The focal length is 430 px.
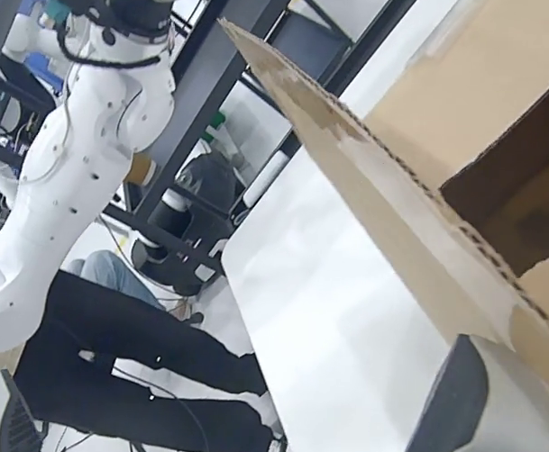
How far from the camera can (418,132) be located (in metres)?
0.277

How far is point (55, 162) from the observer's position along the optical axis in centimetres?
45.2

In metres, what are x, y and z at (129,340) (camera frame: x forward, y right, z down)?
(0.980, -0.357, 0.284)

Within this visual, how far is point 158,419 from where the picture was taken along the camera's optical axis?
96.8 cm

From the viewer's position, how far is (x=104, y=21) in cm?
41.0

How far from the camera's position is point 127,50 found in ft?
1.443

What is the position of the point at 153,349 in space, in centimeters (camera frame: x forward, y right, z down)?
(101.8, -31.0, 31.8)

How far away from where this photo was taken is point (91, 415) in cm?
88.8

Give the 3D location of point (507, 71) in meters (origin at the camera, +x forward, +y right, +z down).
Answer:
(0.250, 0.120, -0.078)

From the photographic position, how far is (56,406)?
0.845 metres

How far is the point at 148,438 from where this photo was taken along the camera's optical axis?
38.27 inches

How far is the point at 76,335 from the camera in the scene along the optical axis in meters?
0.899
